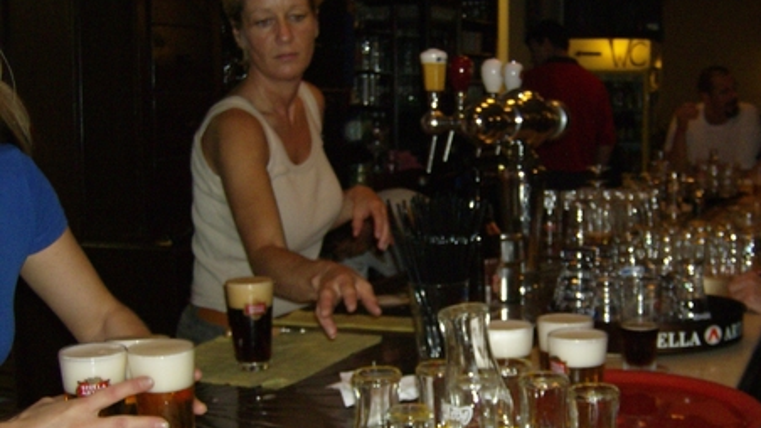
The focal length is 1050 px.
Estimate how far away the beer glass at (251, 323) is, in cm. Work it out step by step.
Opposite edges: (250, 276), (250, 370)
Actual size ≈ 13.9 cm
Apparent size = 370 - 276 = 94 px
Distance = focal length · actual size / apparent size = 1050 · 13.9 / 94 = 155.3 cm
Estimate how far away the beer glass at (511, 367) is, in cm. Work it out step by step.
Opposite edges: (515, 319), (515, 413)
Actual size ≈ 12.2 cm
Apparent size = 413 - 319 = 94 px
Distance = focal length · actual size / apparent size = 1050 · 12.2 / 94 = 136.3 cm
